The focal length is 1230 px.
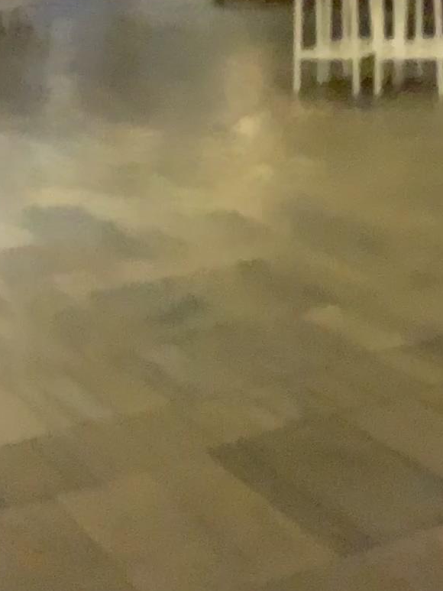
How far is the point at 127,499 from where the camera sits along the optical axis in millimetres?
2730

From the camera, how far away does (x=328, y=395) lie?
3224 millimetres

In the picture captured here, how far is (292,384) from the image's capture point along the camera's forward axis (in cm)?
332

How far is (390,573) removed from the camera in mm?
2366

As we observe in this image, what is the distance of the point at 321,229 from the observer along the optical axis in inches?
188

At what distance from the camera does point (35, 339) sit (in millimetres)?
3795

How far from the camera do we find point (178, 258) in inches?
179
